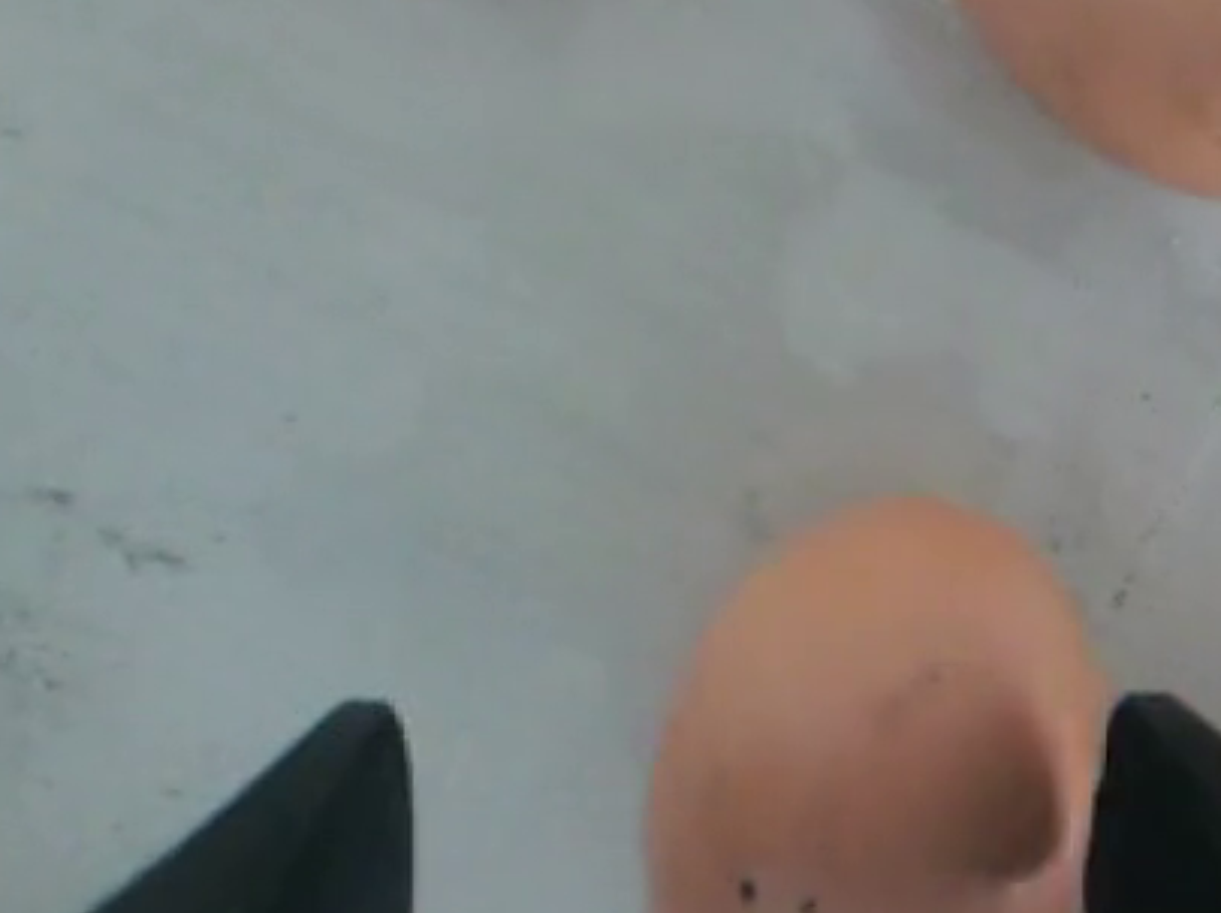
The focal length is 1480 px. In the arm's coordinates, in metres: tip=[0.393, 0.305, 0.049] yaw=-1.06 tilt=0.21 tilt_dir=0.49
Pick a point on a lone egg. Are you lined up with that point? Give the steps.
Lone egg: at (857, 787)
Spot straight below the gripper: (768, 800)
Gap right in the picture ≈ 0.007 m
Gap up in the picture ≈ 0.003 m
Picture right, in the arm's axes = (cos(yaw), sin(yaw)) = (cos(-1.06), sin(-1.06)) = (0.489, -0.872)
Picture up, in the arm's axes = (-sin(yaw), cos(yaw)) = (0.872, 0.489)
Move = gap right × picture right + gap up × picture up = 0.007 × (0.489, -0.872) + 0.003 × (0.872, 0.489) = (0.006, -0.005) m
New position = tip + move = (0.393, 0.305) + (0.006, -0.005) = (0.399, 0.300) m
Distance to move = √(0.006² + (-0.005)²) = 0.008 m
Lined up (within 0.02 m)? 0.008 < 0.02, so yes
